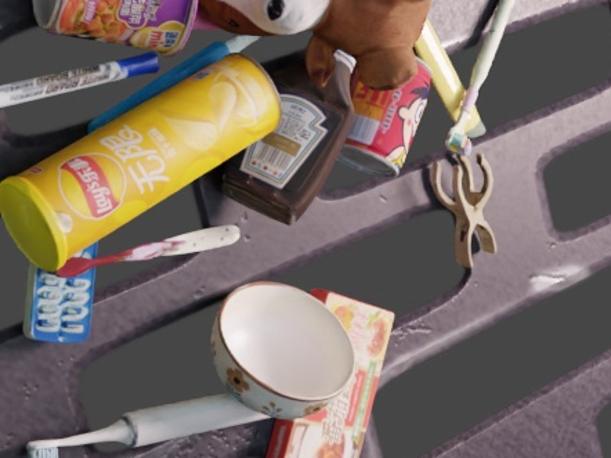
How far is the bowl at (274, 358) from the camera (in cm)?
98.4
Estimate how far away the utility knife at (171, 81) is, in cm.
98.6
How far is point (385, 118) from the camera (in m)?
1.02
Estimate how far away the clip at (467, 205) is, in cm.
112.6
